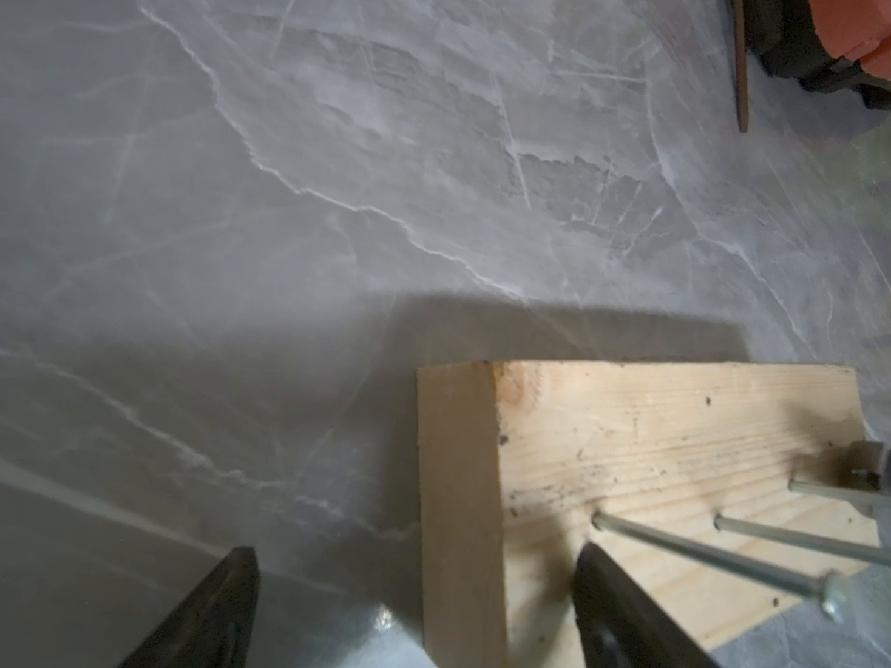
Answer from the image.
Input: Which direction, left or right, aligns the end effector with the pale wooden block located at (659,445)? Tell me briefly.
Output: Right, that's it.
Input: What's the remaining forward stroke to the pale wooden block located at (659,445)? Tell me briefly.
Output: Approximately 1.2 inches.
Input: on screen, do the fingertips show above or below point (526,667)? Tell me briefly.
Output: The fingertips appear above point (526,667) in the image.
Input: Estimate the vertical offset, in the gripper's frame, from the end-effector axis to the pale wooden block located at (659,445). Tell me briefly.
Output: 0.4 inches up in the tool frame.
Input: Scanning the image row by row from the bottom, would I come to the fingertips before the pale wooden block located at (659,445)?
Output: Yes.
